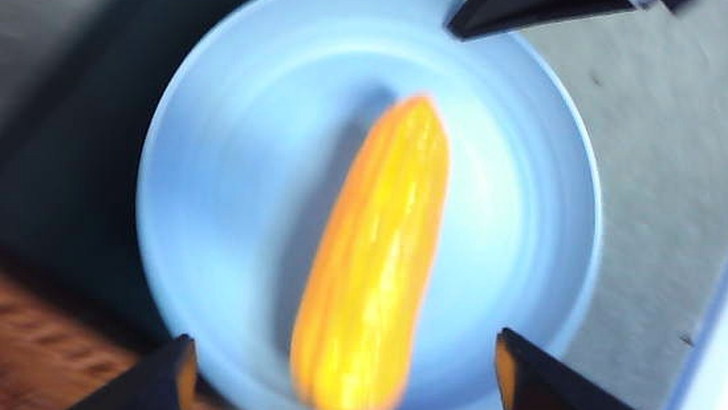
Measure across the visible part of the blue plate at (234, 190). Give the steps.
Actual span ≈ 20.1 cm
Opposite edges: (137, 212), (600, 212)
Span in pixels = 600 - 137 = 463 px
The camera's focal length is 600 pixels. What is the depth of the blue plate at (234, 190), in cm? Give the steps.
Distance = focal length · actual span / span in pixels = 600 · 20.1 / 463 = 26.0 cm
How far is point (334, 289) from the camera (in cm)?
24.4
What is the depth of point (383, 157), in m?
0.255
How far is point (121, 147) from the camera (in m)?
0.302
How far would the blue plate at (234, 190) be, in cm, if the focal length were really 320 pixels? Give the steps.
Distance = focal length · actual span / span in pixels = 320 · 20.1 / 463 = 13.9 cm
